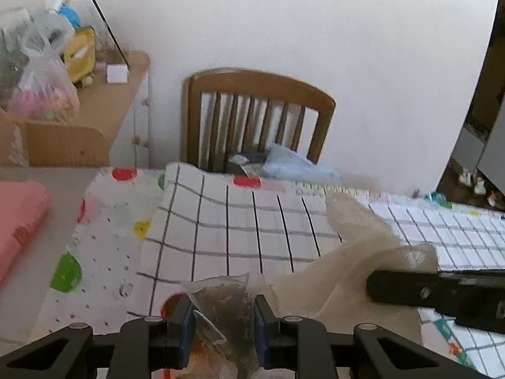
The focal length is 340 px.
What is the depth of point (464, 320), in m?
0.112
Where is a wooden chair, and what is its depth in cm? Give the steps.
Location: (258, 118)
Endpoints: (181, 119), (330, 123)
Apparent size = √((330 - 181)² + (123 - 119)²) = 149 px
Real size ≈ 46.9 cm
Depth = focal length · real size / apparent size = 340 · 46.9 / 149 = 107.0 cm
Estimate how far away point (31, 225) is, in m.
0.370
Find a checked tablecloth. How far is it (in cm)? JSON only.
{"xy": [272, 219], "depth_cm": 45.7}
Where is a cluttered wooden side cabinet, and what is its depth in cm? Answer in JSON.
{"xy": [85, 111], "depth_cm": 63.0}
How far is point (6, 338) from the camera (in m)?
0.269
